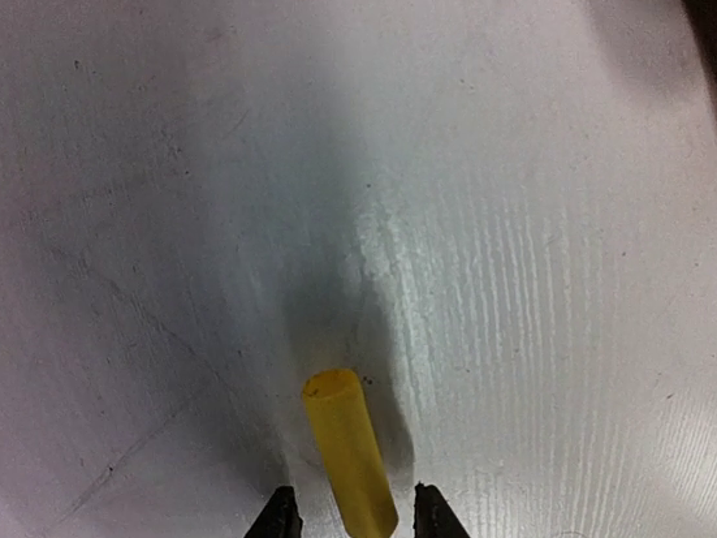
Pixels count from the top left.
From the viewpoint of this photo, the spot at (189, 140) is 7.0 cm away.
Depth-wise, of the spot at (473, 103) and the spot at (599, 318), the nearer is the spot at (473, 103).
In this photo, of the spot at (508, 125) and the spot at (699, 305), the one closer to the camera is the spot at (508, 125).
